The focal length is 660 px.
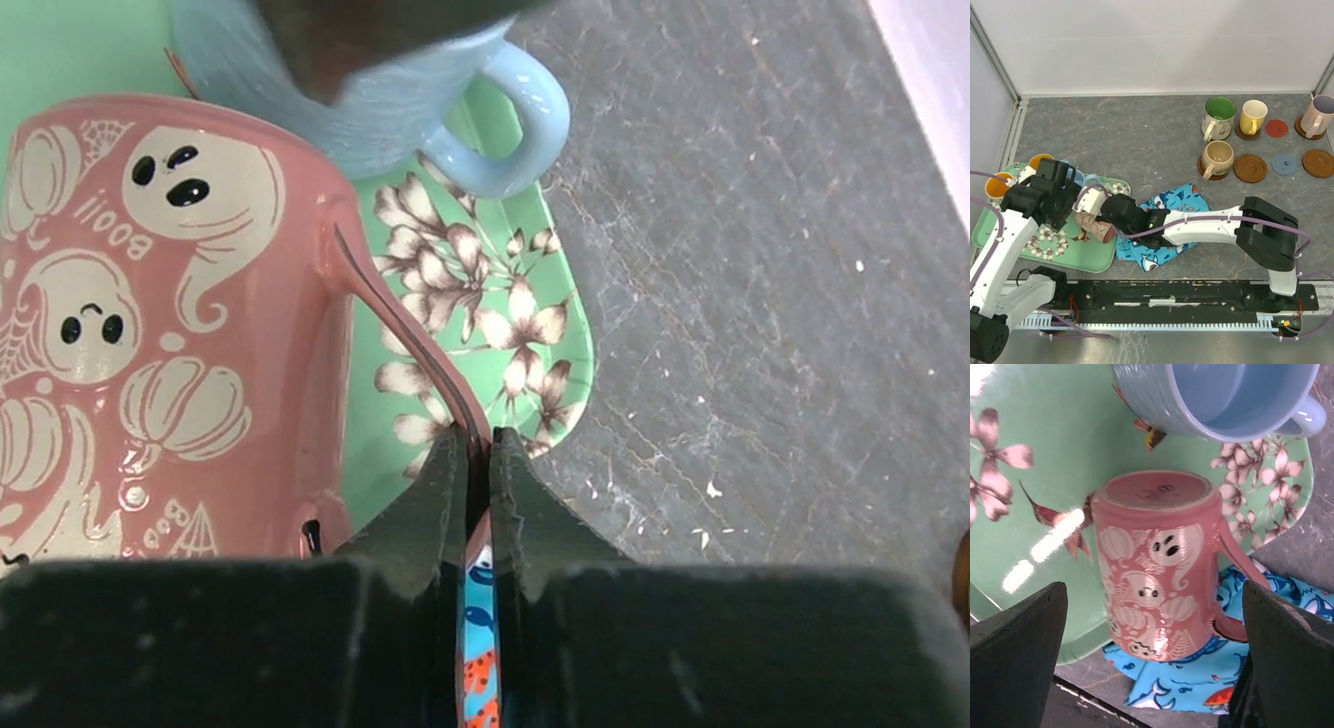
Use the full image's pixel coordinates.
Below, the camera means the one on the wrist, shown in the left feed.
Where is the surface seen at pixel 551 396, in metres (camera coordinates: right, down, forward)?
(0.028, 0.014, 0.281)

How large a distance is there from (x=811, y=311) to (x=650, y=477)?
0.165 meters

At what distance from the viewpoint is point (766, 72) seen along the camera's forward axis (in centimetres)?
40.2

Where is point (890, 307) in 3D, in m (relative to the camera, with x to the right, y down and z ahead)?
(0.271, -0.038, 0.433)

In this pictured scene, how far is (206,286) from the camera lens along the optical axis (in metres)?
0.136

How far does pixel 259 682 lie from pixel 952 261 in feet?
1.922

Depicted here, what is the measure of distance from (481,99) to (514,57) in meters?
0.082

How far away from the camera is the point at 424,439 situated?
25.4 cm

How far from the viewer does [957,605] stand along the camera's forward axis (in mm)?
420

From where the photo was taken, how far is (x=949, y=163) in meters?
0.498

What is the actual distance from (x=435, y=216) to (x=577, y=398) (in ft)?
0.314

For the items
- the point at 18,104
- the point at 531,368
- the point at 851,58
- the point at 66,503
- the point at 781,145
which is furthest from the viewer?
the point at 851,58

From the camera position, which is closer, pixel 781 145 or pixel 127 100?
pixel 127 100

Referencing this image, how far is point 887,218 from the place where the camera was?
44.7 cm

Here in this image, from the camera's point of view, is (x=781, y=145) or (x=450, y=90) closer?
(x=450, y=90)

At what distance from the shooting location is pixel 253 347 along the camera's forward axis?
0.140m

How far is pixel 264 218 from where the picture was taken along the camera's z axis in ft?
0.469

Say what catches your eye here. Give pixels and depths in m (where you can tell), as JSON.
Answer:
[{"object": "blue fish-print cloth", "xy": [476, 637]}, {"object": "grey table", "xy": [759, 305], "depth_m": 0.368}, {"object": "pink mug", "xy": [137, 350], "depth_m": 0.131}]
